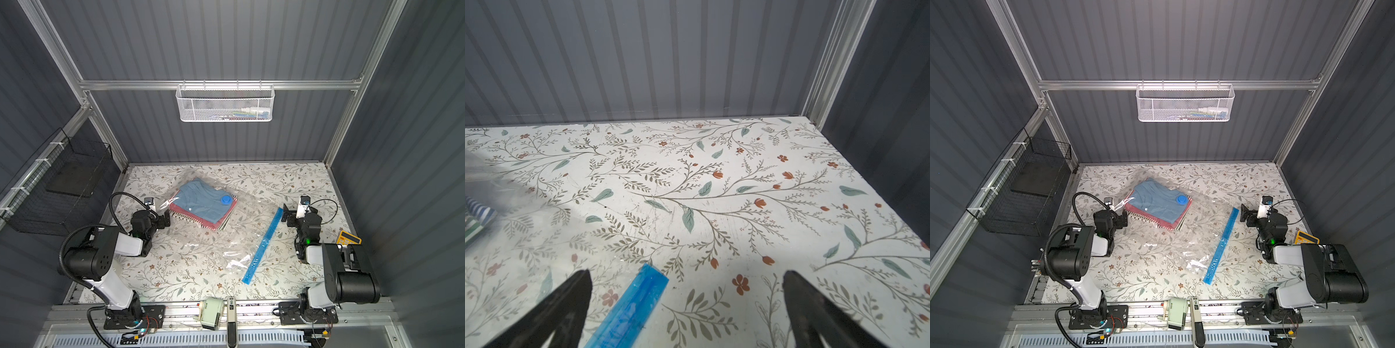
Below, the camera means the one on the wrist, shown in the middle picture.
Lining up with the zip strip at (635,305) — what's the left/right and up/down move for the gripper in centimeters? 5.0 left; 9.7 down
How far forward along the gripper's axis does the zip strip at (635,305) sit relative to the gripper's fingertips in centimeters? 4.7
